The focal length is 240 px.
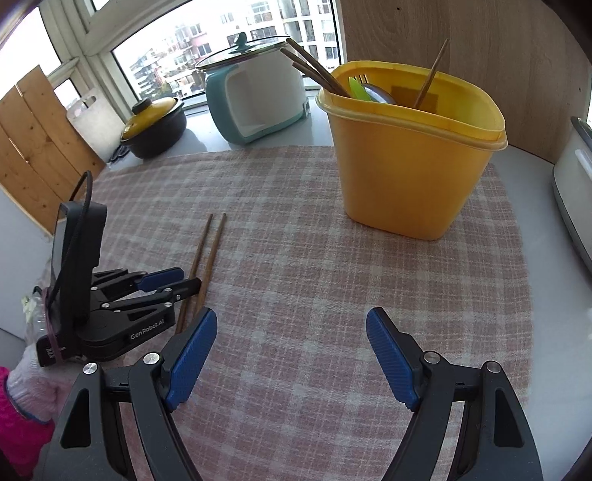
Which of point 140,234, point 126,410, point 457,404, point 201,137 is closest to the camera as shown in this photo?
point 457,404

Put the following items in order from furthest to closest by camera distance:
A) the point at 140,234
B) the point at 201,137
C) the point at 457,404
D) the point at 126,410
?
1. the point at 201,137
2. the point at 140,234
3. the point at 126,410
4. the point at 457,404

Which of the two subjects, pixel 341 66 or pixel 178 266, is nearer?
pixel 341 66

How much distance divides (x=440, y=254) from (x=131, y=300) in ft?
0.93

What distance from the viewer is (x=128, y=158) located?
47.3 cm

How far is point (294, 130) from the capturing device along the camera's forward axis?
362mm

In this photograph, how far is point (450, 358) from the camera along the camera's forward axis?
15.1cm

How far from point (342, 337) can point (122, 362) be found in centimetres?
25.8

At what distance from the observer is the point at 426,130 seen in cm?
11.0

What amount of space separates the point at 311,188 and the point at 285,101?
0.17m

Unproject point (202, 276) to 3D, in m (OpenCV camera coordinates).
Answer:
(-0.102, 0.039, 0.240)

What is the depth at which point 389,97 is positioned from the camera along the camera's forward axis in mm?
177

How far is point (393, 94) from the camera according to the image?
0.19m

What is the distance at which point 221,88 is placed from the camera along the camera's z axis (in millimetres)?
251

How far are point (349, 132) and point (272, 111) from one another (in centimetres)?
23.4

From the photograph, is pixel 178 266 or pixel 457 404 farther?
pixel 178 266

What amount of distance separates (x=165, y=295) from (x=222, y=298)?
0.06m

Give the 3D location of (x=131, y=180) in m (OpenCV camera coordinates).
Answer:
(-0.346, -0.129, 0.394)

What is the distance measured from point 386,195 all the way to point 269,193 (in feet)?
0.50

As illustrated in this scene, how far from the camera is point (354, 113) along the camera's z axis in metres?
0.13

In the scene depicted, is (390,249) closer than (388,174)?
No

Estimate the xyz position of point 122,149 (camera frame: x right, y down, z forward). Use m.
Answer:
(-0.499, -0.268, 0.505)

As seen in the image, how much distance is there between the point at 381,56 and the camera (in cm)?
27.1
